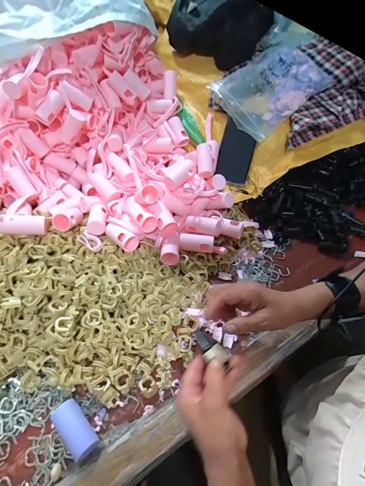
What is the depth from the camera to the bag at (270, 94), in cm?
57.3
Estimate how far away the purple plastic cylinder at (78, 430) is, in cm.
32.7
